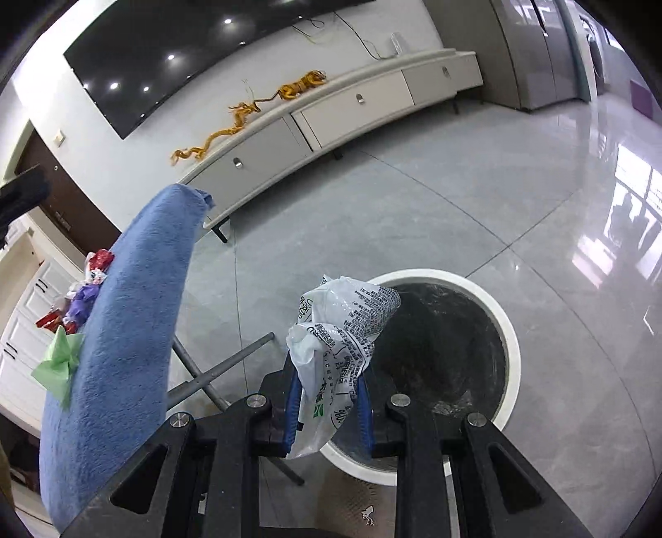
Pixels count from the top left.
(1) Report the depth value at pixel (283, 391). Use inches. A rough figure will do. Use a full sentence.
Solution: Pixel (283, 391) lies at roughly 3 inches from the camera.
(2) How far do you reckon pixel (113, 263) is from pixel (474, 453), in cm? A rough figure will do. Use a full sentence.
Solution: From pixel (113, 263) to pixel (474, 453) it is 48 centimeters.
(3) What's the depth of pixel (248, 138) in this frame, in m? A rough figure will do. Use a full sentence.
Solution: The depth of pixel (248, 138) is 0.94 meters.
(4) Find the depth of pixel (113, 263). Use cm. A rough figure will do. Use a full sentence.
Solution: From the lens, pixel (113, 263) is about 31 centimeters away.
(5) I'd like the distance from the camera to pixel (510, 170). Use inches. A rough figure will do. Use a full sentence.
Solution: Seen from the camera, pixel (510, 170) lies at a depth of 27 inches.
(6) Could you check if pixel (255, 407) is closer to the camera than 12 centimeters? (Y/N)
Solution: Y
